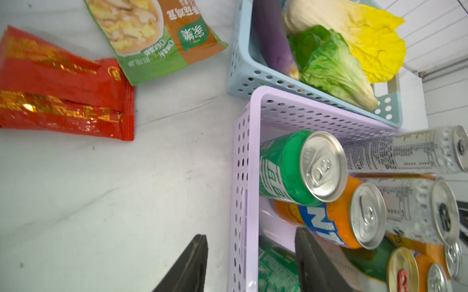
How far does the TCP still need to travel forward to reach the level of the orange can seen at column 348, row 221?

3.8 centimetres

Quick one: lateral offset from the jaws to the lilac basket seen at column 280, row 113?

5.0 centimetres right

Tell the distance of the fingers tips to the soup packet seen at column 160, row 37.

21.3 centimetres

my fingertips and the green can seen at column 303, row 158, less than 11 centimetres apart?

yes

Figure out whether the orange can seen at column 348, row 221 lies left or right of the hand.

right

Where does the red packet seen at column 64, row 92 sit laterally compared with the fingertips?

15.0 centimetres left

How far away does the lilac basket seen at column 280, row 113 sit from the point where this was shot?

20.1 centimetres

